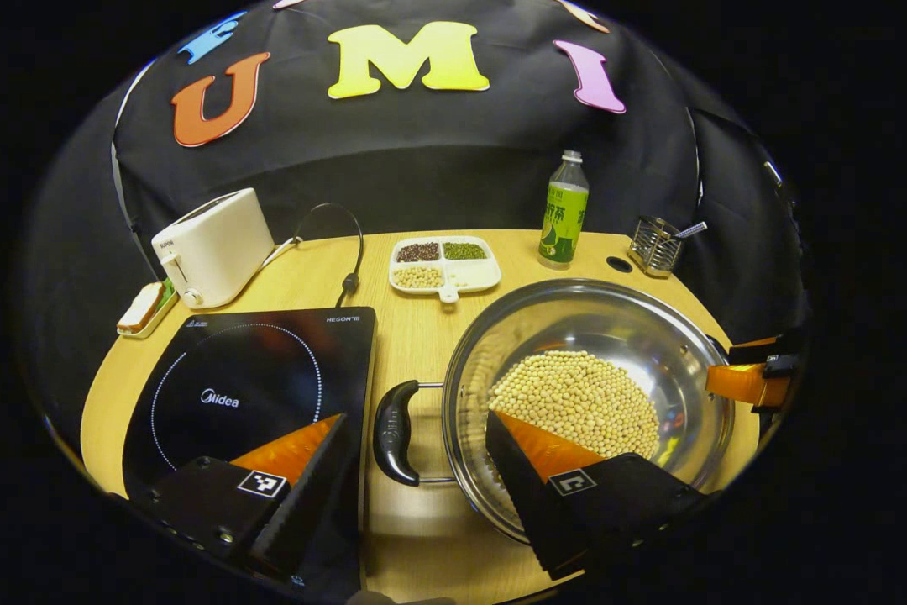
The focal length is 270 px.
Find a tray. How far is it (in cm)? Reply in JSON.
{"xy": [471, 276], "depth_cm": 34.6}
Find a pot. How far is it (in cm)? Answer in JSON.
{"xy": [590, 316], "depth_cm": 22.3}
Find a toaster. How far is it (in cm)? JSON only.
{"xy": [213, 246], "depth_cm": 29.4}
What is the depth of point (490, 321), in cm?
19.3
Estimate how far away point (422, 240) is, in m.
0.44
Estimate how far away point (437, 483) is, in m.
0.16
